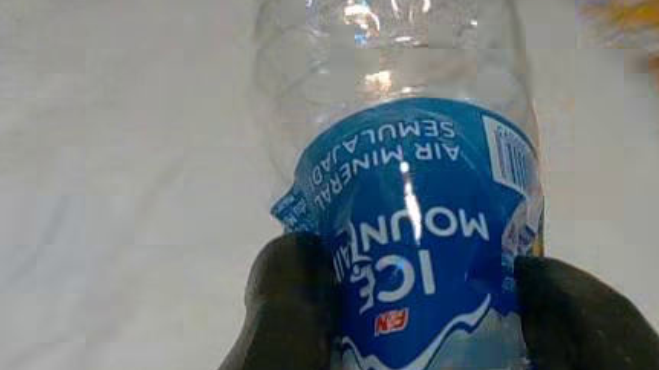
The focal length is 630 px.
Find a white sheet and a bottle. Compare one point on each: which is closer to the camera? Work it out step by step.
White sheet: pixel (81, 223), depth ≈ 40.1 cm
Bottle: pixel (390, 75), depth ≈ 11.0 cm
Comparison: 11.0 < 40.1
Closer to the camera: bottle
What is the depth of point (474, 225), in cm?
9.1
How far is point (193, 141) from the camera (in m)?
0.51
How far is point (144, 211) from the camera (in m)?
0.42
